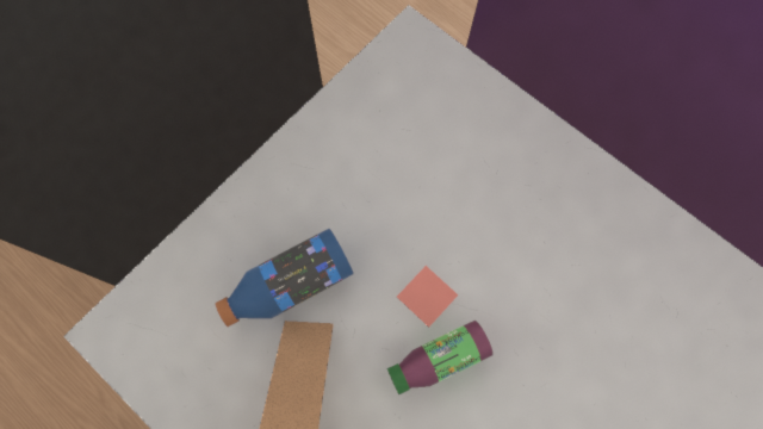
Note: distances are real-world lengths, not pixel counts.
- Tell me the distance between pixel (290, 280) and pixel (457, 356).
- 19 cm
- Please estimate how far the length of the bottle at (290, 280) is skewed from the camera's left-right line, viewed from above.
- 29°
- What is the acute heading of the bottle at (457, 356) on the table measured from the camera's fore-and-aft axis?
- 64°
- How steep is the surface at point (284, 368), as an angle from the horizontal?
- 36°
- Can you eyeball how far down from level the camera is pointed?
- 72°
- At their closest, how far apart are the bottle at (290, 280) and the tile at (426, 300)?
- 6 cm
